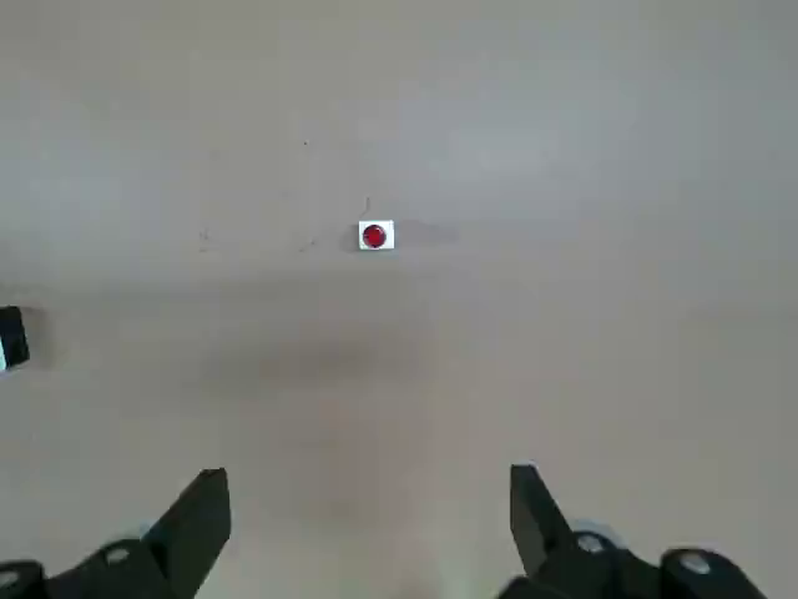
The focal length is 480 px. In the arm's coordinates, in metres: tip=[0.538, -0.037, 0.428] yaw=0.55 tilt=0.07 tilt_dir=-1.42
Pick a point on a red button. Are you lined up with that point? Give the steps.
Red button: at (375, 236)
Where the gripper would land: (404, 283)
Gap right in the image ≈ -0.027 m
Gap up in the image ≈ 0.059 m
Image right, in the arm's axes = (cos(yaw), sin(yaw)) = (cos(0.55), sin(0.55)) = (0.853, 0.523)
Image up, in the arm's axes = (-sin(yaw), cos(yaw)) = (-0.523, 0.853)
Move = gap right * image right + gap up * image up = -0.027 * (0.853, 0.523) + 0.059 * (-0.523, 0.853) = (-0.054, 0.036) m
Goal = tip + move = (0.538, -0.037) + (-0.054, 0.036) = (0.484, -0.001) m
Distance to move = sqrt((-0.054)^2 + 0.036^2) = 0.065 m
Lined up (within 0.02 m)? 0.065 >= 0.02, so no
